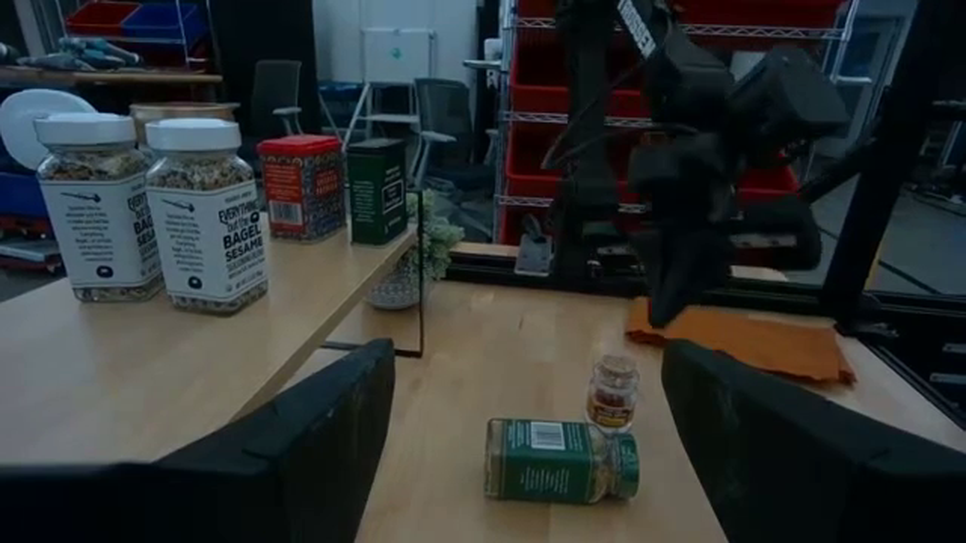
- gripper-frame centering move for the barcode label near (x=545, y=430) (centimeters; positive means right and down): 3.2, 17.2
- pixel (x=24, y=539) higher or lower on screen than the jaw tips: lower
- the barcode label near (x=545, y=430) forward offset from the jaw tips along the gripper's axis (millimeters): 200
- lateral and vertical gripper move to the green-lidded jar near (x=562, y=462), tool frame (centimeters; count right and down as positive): 4.1, 17.8
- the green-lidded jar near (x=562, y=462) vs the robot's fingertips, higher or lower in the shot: lower
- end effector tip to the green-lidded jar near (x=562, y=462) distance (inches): 9.9
